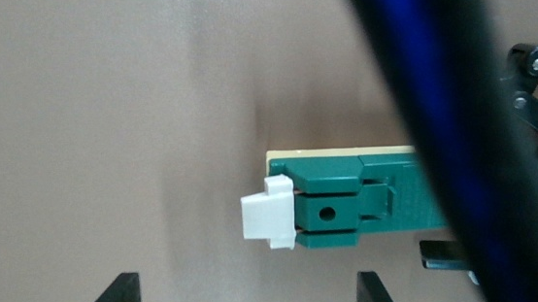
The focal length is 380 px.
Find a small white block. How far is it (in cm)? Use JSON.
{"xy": [267, 212], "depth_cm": 19.1}
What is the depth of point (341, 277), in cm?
25.9
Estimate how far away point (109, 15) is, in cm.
21.1
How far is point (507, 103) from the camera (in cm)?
18.5
